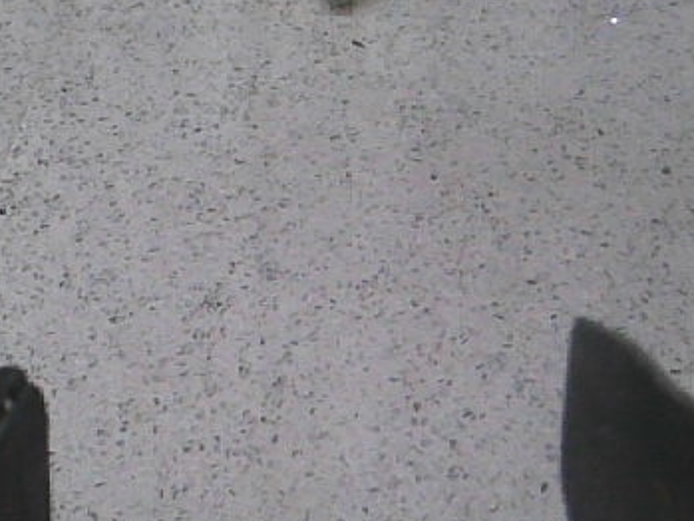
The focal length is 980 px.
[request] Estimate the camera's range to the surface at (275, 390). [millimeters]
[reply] ~299 mm
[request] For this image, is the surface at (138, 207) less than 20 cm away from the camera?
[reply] no
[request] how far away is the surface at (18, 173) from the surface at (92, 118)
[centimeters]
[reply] ~3.5 cm
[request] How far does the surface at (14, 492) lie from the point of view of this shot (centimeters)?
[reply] ~10.4 cm
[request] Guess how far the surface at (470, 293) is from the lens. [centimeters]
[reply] ~32.2 cm
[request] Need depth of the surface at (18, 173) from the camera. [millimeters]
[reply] ~341 mm
